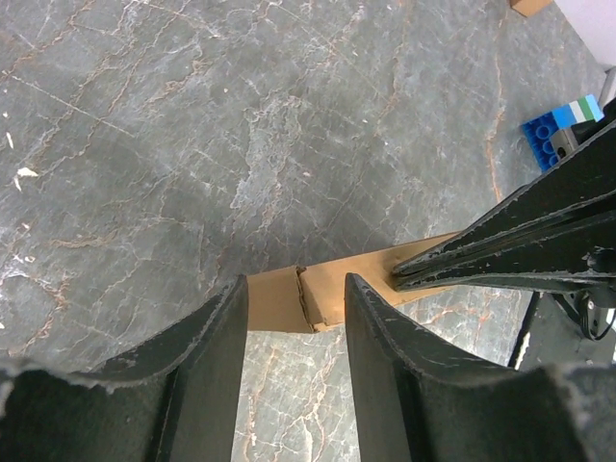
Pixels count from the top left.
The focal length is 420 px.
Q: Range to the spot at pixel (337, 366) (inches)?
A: 10.1 inches, roughly.
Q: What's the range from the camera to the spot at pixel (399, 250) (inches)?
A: Around 7.7 inches.
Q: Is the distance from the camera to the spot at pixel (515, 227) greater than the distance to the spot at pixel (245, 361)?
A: No.
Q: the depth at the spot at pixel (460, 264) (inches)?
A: It's 6.3 inches away.
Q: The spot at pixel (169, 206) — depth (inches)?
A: 9.0 inches from the camera.
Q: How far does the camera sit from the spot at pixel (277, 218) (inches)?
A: Approximately 10.2 inches.
